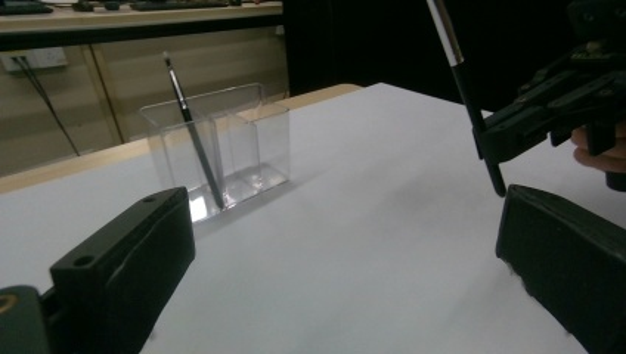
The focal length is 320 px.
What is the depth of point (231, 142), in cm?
29.2
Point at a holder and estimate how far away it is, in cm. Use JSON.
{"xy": [239, 126], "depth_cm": 29.1}
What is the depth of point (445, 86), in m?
1.135
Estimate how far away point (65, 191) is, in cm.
34.6
